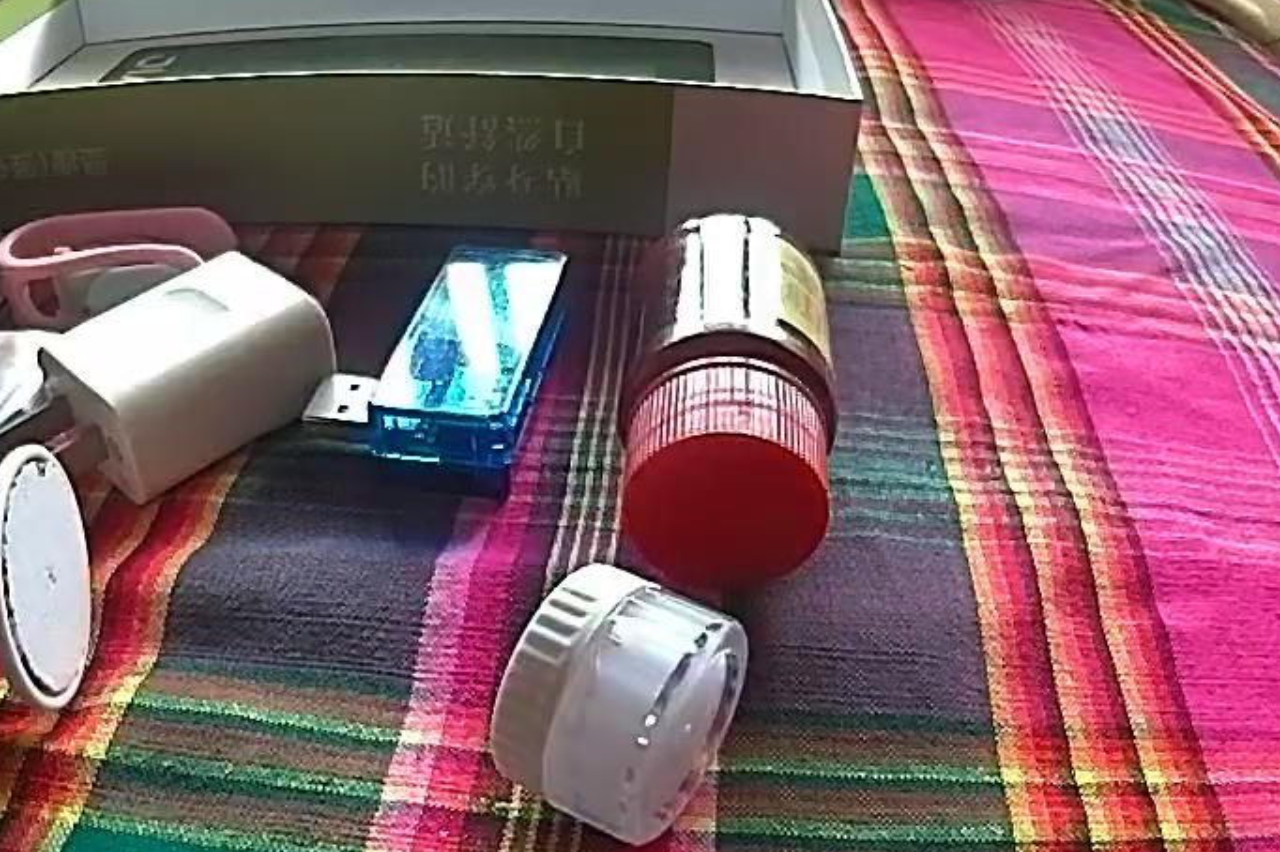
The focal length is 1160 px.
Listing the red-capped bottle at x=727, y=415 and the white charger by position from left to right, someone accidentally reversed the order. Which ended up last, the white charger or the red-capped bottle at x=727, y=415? The white charger
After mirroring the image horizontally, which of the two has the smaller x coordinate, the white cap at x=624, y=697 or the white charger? The white cap
